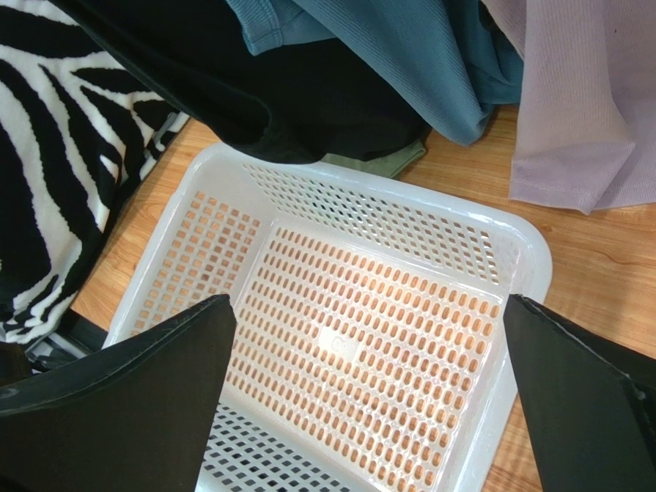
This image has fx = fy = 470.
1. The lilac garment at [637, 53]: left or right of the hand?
right
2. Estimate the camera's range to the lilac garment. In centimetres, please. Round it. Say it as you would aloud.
twenty-nine centimetres
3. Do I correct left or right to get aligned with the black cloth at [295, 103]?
left
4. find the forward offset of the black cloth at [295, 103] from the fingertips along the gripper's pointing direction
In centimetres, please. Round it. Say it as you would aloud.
twenty centimetres
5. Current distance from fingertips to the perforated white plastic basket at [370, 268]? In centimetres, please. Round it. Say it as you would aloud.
thirty-one centimetres
